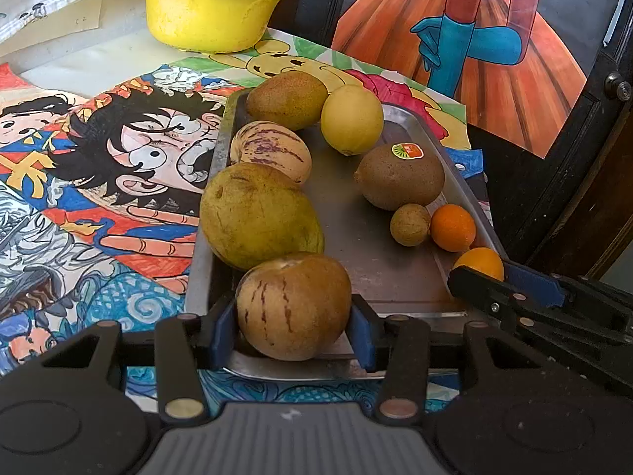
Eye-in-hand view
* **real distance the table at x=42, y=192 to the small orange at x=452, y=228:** 27.1cm
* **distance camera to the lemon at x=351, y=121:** 28.5cm
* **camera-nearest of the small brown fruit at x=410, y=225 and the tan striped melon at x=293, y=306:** the tan striped melon
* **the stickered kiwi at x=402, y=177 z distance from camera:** 23.3cm
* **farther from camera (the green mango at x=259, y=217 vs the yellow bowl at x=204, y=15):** the yellow bowl
